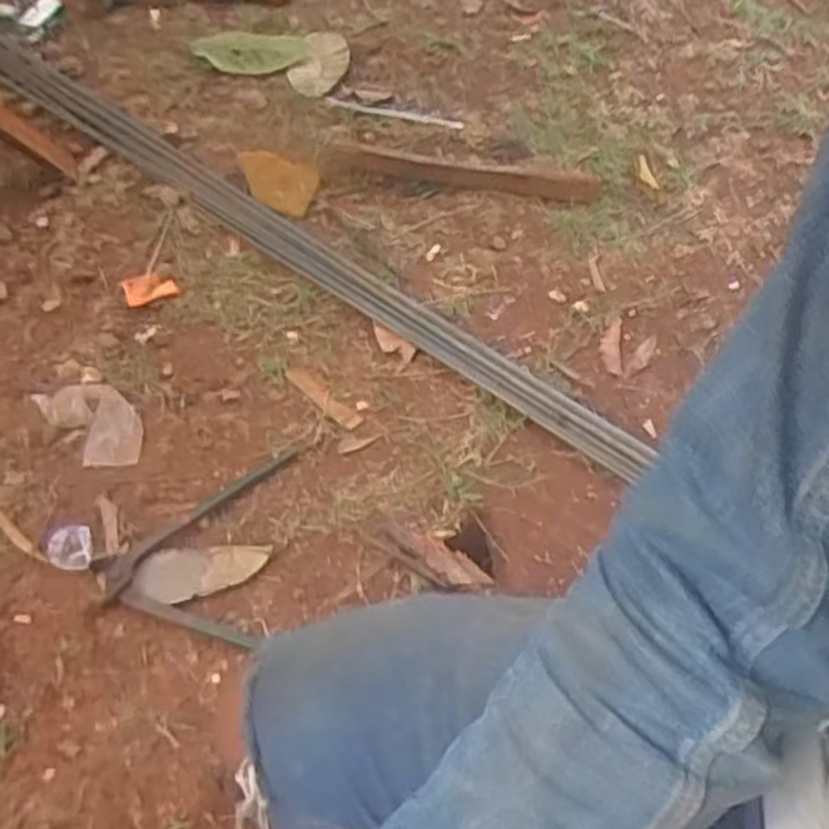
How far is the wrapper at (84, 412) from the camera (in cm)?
92.1
